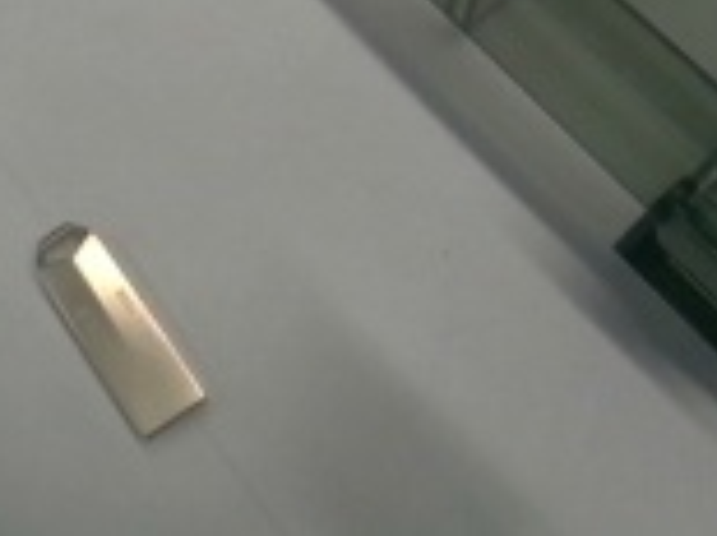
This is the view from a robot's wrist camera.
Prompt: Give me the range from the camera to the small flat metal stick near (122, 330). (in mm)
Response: 165 millimetres

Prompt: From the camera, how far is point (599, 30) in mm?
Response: 142 millimetres

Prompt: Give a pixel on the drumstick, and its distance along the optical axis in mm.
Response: This image doesn't seem to have a drumstick in it.

